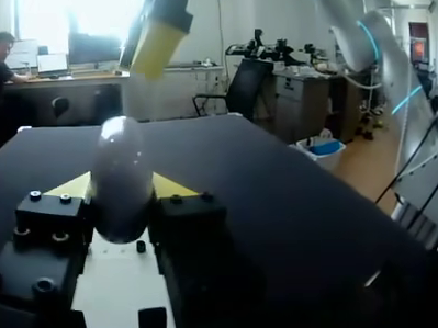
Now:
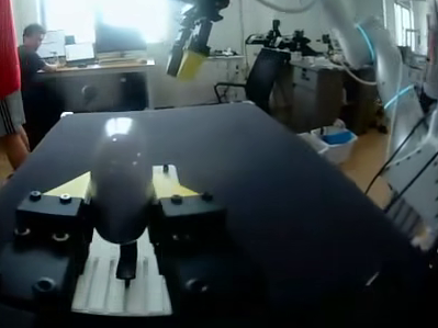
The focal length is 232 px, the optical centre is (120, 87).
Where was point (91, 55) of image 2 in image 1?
[64, 66]
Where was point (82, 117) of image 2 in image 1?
[41, 133]
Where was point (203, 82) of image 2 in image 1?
[181, 95]
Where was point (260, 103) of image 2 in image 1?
[246, 114]
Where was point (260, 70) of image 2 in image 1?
[242, 81]
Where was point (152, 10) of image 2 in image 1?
[128, 20]
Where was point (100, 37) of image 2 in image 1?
[73, 47]
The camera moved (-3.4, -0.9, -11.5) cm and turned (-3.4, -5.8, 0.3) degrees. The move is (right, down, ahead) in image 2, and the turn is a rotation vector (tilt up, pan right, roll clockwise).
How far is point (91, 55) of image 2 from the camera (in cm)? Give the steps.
Match in image 1: (64, 66)
Lens distortion: small
With the camera's turn undone = (64, 66) rotated by (3.4, 5.8, -0.3) degrees = (88, 53)
Disparity in x = 88 - 91 = -3 px, too small to triangulate
Depth ≈ 261.1 cm
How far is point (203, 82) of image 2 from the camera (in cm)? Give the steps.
Match in image 1: (181, 95)
Lens distortion: too large to triangulate
Depth ≈ 253.3 cm
